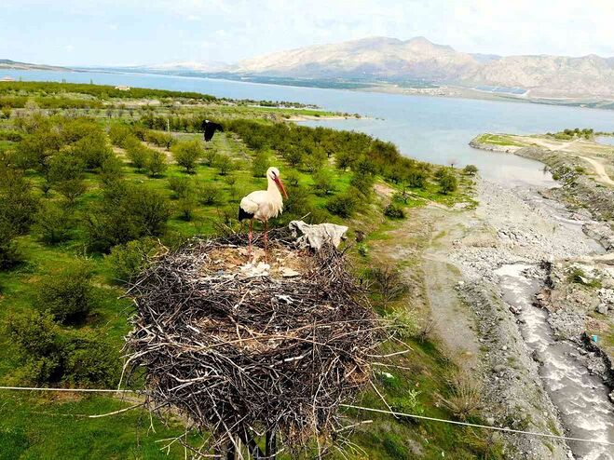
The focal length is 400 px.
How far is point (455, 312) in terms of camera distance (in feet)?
74.8

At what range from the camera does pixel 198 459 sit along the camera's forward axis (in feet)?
18.8

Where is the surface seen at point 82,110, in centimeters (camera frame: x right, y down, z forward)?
(-3684, -1972, 6765)

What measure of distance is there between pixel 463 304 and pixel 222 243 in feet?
63.2

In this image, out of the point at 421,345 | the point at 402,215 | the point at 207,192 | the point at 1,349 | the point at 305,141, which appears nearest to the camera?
the point at 1,349

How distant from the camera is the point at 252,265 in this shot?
729cm

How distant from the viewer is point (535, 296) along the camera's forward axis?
2461 cm

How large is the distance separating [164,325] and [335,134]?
62.4 meters

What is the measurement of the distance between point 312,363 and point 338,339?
52cm

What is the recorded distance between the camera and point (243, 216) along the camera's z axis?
8.43 m

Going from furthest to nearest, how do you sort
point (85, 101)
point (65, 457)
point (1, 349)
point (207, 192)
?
point (85, 101) > point (207, 192) > point (1, 349) > point (65, 457)

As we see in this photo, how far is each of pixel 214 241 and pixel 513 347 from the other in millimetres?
17169

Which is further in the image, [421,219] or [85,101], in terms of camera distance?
[85,101]

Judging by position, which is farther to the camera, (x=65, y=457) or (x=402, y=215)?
(x=402, y=215)

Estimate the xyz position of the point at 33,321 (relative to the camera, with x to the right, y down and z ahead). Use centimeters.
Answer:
(-850, 286, 1288)

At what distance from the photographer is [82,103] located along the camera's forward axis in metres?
73.2

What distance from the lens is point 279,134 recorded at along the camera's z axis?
60.6 m

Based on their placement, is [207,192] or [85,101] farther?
[85,101]

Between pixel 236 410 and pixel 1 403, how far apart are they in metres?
10.3

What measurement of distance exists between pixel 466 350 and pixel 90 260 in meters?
18.8

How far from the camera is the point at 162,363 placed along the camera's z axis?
18.1 feet

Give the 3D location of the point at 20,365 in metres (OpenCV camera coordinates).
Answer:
(-8.73, 4.15, 12.68)

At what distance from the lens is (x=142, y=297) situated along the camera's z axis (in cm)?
655
